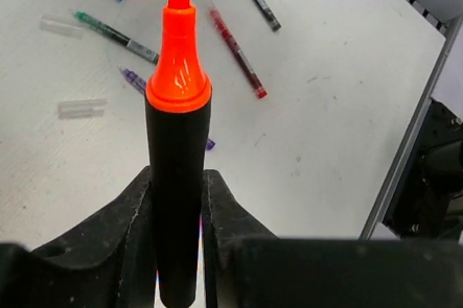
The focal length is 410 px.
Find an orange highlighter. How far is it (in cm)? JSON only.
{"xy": [178, 105], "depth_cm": 9.8}
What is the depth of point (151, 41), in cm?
42.6
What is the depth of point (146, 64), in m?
0.417
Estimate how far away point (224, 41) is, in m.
0.460
